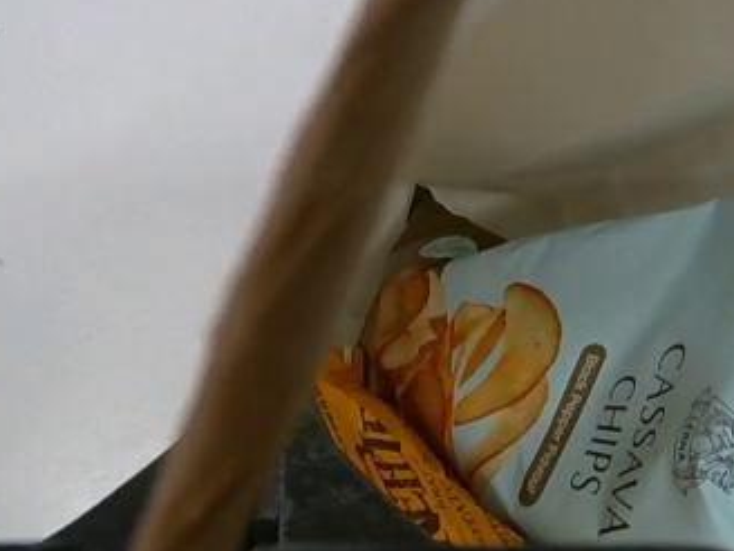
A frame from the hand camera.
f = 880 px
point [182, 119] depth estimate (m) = 0.473
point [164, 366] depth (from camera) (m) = 0.444
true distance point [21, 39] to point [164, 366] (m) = 0.206
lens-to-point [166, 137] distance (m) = 0.471
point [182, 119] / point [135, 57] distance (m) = 0.047
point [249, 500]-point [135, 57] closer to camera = point [249, 500]
